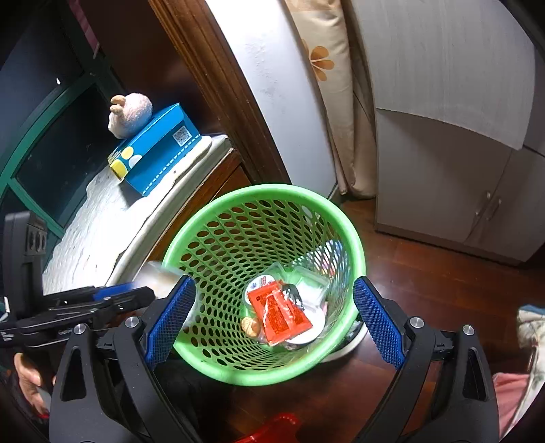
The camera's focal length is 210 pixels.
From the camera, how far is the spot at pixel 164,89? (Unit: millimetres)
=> 308 millimetres
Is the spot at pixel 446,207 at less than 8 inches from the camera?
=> no
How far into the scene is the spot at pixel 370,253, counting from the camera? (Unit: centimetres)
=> 70.3 centimetres
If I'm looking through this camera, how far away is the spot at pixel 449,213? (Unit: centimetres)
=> 45.5 centimetres
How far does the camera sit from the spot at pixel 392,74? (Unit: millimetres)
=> 278 millimetres
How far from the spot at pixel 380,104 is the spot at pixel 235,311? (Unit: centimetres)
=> 53.7 centimetres
